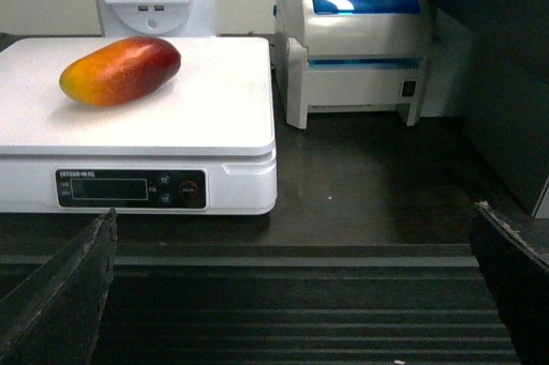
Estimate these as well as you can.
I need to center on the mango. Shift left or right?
left
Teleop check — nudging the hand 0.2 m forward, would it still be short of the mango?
Yes.
